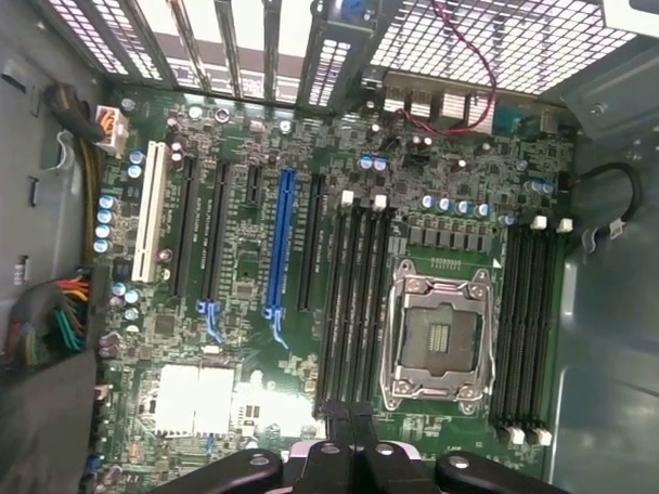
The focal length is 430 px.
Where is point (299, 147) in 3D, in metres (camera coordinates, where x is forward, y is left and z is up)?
(0.286, 0.020, 0.066)

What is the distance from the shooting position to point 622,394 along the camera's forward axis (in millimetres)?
252

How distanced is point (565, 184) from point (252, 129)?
0.228 metres

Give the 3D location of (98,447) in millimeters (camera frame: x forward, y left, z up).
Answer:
(260, 145, -126)

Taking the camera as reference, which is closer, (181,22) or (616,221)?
(181,22)

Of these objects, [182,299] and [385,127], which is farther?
[385,127]

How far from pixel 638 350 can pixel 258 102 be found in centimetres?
27.7

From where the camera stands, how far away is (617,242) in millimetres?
271

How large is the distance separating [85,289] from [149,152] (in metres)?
0.089

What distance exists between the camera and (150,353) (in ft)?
0.872

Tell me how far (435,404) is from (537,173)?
18.1 centimetres

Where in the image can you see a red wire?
(468,46)

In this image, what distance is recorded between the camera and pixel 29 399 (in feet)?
0.573

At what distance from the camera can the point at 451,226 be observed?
29.8cm

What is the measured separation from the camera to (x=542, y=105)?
282 mm

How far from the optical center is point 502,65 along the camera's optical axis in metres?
0.238

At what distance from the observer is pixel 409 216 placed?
294mm

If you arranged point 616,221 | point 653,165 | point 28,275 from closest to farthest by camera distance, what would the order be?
point 28,275 < point 653,165 < point 616,221

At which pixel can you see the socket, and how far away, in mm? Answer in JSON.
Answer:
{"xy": [436, 333], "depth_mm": 293}
